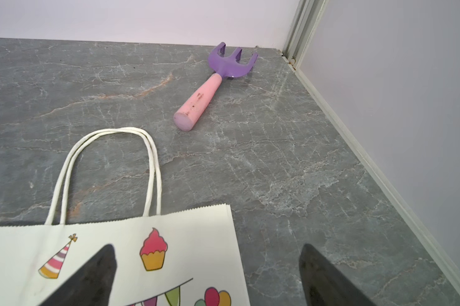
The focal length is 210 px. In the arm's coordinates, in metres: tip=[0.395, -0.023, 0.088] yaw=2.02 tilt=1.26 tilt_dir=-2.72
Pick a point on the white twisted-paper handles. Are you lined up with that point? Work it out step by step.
White twisted-paper handles: at (116, 130)
Spot straight below the gripper: (199, 294)
Error right in the image ≈ -0.101 m
Error up in the image ≈ 0.146 m
Image right, in the arm's axes = (cos(yaw), sin(yaw)) = (cos(2.02), sin(2.02)) = (-0.434, 0.901)
Image up, in the arm's axes = (-sin(yaw), cos(yaw)) = (-0.901, -0.434)
Move = error right · image right + error up · image up = -0.101 · (-0.434, 0.901) + 0.146 · (-0.901, -0.434) = (-0.088, -0.154) m
New position = tip + move = (0.395, -0.023) + (-0.088, -0.154) = (0.307, -0.177) m
Length of the move = √((-0.088)² + (-0.154)²) = 0.177 m
Lined up (within 0.02 m)? 0.177 ≥ 0.02, so no
